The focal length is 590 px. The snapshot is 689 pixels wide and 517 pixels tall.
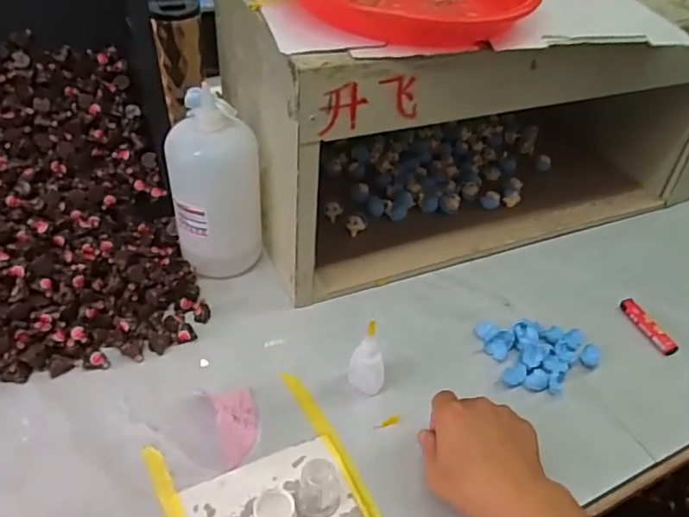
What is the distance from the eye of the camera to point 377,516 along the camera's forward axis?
48.9 cm

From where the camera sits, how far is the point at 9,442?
524mm

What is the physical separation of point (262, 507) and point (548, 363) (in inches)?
12.26

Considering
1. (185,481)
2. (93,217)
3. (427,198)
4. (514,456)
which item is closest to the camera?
(514,456)

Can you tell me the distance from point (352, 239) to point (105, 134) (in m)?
0.311

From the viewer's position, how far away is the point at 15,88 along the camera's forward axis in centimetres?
67.4

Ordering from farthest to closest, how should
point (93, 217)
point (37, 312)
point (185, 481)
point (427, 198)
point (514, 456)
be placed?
point (427, 198), point (93, 217), point (37, 312), point (185, 481), point (514, 456)

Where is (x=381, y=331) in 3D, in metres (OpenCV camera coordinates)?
(0.040, 0.078, 0.632)

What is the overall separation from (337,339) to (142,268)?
218 mm

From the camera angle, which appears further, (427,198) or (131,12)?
(427,198)

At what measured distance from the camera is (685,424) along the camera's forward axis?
0.563 m

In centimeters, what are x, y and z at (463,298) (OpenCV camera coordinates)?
(13.6, 4.5, 66.6)

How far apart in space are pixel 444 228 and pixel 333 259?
0.506 feet

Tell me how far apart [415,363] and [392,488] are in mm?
132

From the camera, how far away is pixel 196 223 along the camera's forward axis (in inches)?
24.63

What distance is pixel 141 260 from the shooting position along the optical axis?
0.641 metres

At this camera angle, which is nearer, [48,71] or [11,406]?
[11,406]

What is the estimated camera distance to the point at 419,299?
0.661 metres

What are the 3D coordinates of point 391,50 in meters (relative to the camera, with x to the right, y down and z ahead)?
(0.041, -0.180, 0.502)

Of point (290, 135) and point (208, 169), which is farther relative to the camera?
point (208, 169)

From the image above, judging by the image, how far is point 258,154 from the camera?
2.084 feet

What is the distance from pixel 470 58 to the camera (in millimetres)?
527

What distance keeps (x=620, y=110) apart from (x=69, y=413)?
79.3 centimetres
